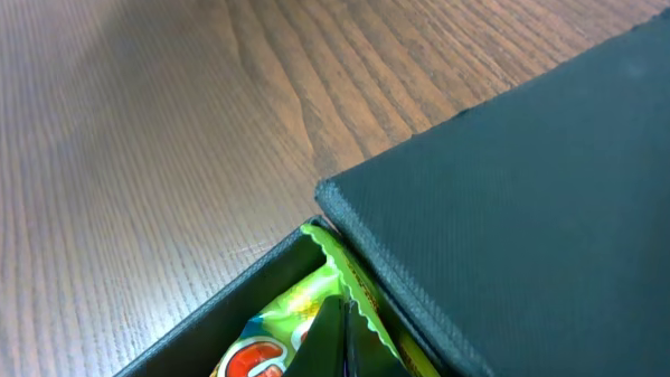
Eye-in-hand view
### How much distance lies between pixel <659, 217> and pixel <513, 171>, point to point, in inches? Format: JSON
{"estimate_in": 1.3}

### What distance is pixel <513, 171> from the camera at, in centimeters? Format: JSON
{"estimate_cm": 8.5}

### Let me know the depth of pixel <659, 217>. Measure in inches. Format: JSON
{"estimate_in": 3.2}

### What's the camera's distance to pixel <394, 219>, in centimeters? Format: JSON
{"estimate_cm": 7.5}

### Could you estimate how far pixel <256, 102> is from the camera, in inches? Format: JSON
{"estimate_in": 7.9}

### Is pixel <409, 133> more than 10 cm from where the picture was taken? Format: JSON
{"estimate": true}

